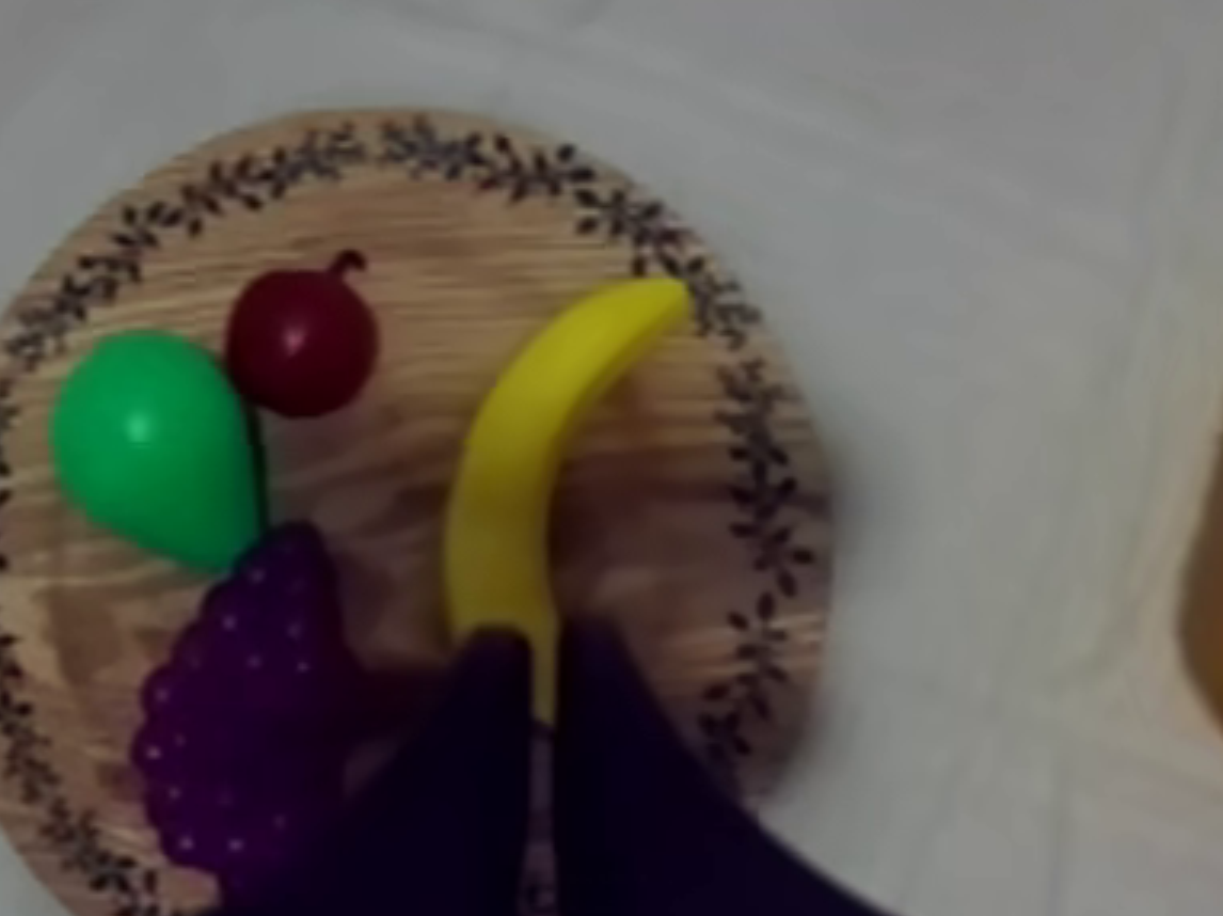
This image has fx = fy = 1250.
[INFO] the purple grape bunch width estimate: 2.4 in
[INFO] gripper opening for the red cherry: 1.8 in
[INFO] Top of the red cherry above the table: 1.7 in
